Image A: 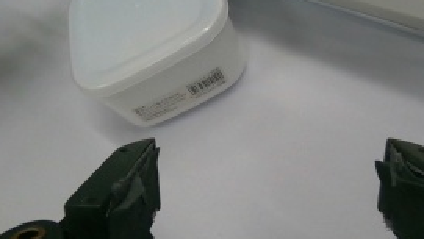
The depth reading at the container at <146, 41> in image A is 223 mm.
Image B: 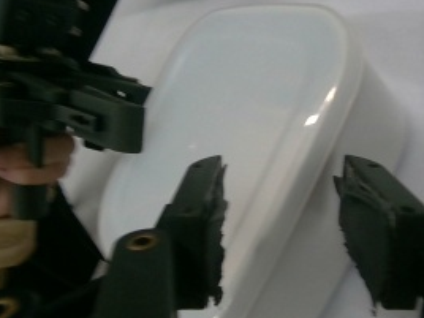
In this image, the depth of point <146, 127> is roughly 175 mm.
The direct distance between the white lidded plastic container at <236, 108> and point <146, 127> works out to 63 mm.
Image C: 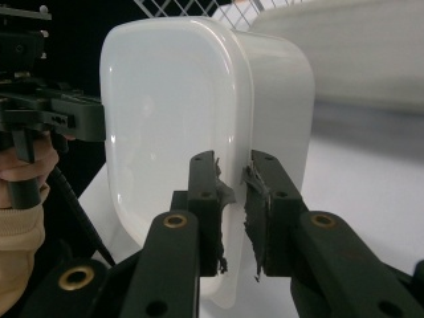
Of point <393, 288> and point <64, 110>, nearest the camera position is point <393, 288>.
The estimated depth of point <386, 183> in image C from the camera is 229 mm.
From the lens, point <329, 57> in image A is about 239 mm away.
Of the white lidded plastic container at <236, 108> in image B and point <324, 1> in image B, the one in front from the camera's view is the white lidded plastic container at <236, 108> in image B.
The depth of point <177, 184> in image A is 238 mm.
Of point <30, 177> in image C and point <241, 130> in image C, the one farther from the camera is point <30, 177> in image C.
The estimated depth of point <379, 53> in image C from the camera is 279 mm.
